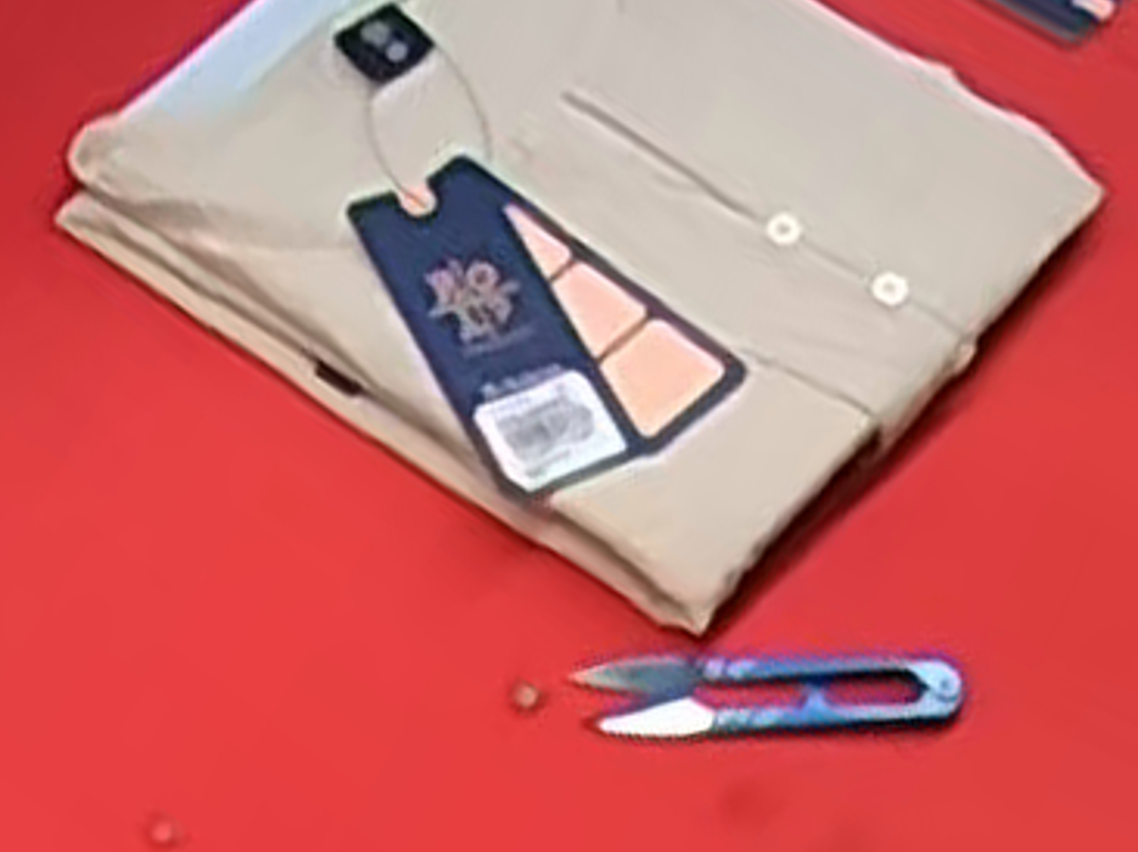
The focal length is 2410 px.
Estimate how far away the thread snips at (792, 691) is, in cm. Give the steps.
Edge pixels: (577, 686), (966, 681)
Real span ≈ 10.7 cm
Span in the image = √((966 − 577)² + (686 − 681)²) = 389 px
Distance = focal length × real span / span in the image = 2410 × 10.7 / 389 = 66.3 cm
